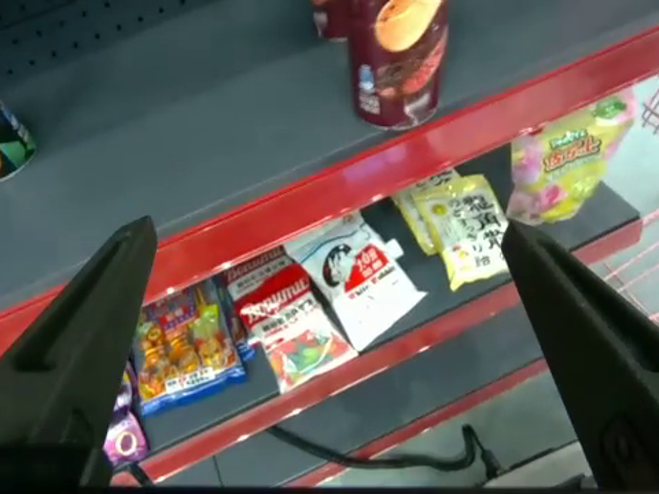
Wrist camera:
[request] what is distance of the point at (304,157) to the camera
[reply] Depth: 13.5 in.
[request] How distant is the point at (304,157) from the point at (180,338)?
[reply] It comes to 18.3 in.
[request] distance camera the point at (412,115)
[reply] Maybe 13.2 in.
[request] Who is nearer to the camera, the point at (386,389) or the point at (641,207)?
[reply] It looks like the point at (386,389) is nearer.
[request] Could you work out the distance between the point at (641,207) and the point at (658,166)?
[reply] About 6.5 in apart.
